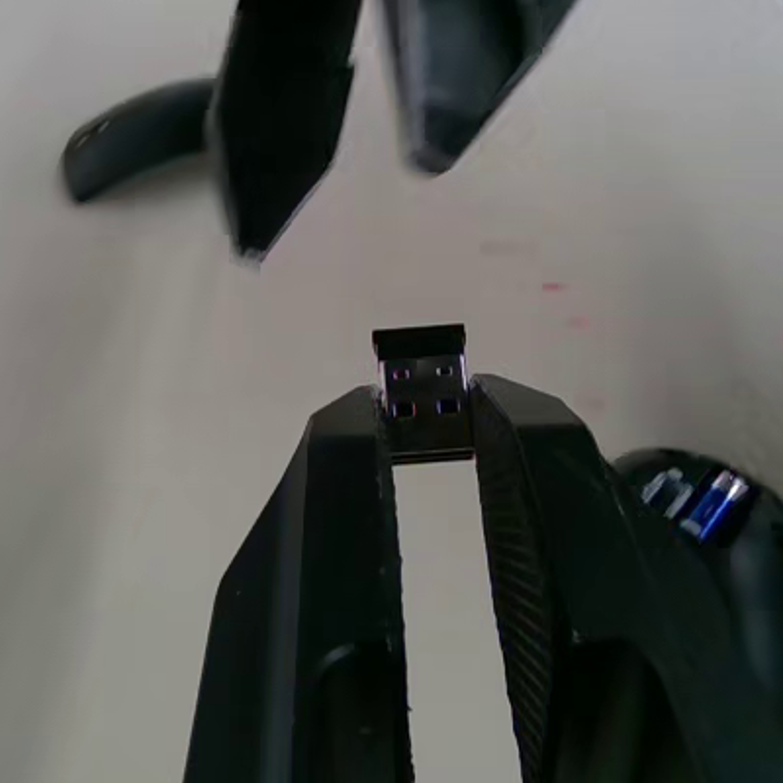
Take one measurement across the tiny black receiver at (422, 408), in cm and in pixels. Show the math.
Actual span ≈ 1.8 cm
Opposite edges: (418, 327), (426, 459)
Span in the image = sqrt((426 - 418)^2 + (459 - 327)^2) = 132 px
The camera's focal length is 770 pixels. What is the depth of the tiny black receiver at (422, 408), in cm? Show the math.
Depth = focal length * actual span / span in the image = 770 * 1.8 / 132 = 10.5 cm
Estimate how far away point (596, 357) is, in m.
0.284
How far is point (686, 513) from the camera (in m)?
0.222
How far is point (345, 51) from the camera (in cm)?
17.5
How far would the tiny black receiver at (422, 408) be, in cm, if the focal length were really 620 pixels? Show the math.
Depth = focal length * actual span / span in the image = 620 * 1.8 / 132 = 8.5 cm
